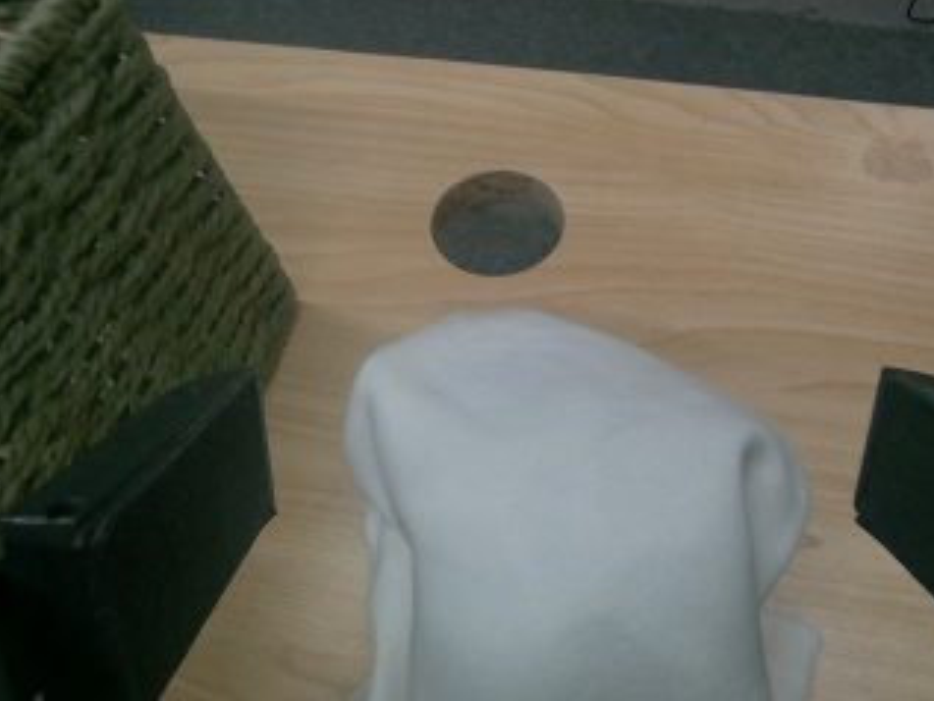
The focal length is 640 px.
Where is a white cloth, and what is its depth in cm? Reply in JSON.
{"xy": [587, 493], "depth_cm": 11.5}
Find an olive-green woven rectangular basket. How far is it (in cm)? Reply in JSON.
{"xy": [86, 287], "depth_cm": 13.5}
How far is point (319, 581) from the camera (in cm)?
18.2
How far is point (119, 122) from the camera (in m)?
0.136
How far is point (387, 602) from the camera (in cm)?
13.7
